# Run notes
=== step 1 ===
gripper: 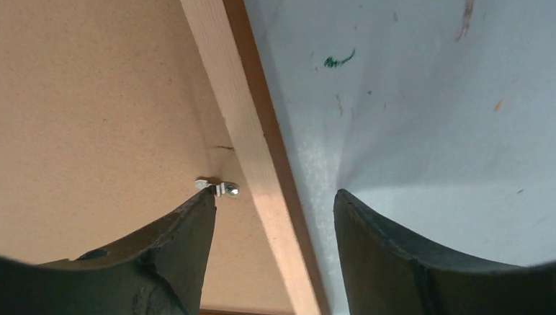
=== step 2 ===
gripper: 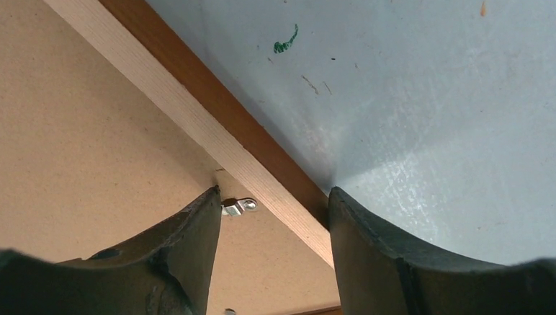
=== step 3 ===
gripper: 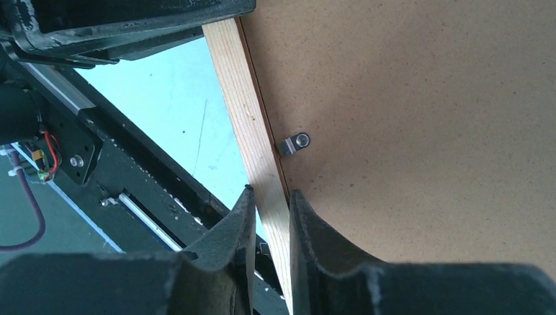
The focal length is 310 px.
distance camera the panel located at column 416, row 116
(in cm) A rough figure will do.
That's 14 centimeters.
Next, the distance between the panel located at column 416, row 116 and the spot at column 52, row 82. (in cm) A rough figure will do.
Around 37 centimeters.
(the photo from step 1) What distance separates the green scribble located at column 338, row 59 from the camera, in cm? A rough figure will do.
It's roughly 12 centimeters from the lens.
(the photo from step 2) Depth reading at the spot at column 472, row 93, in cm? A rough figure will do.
11 centimeters, roughly.
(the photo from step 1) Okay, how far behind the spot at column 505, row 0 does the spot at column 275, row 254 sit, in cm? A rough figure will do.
The spot at column 275, row 254 sits 6 centimeters further back.
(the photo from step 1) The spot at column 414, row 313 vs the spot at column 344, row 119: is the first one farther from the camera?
Nope
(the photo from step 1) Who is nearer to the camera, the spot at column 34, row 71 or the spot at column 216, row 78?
The nearer one is the spot at column 216, row 78.
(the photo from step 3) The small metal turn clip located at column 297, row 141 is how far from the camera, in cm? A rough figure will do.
It's 14 centimeters away.
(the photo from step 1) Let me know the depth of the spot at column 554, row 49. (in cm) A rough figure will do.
It's about 10 centimeters away.
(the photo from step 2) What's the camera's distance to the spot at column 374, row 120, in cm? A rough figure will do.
Approximately 13 centimeters.
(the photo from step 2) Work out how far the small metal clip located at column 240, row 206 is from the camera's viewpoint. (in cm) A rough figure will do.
It's 16 centimeters away.
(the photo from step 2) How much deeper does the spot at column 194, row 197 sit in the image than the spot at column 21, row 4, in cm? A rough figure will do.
Close to 5 centimeters.
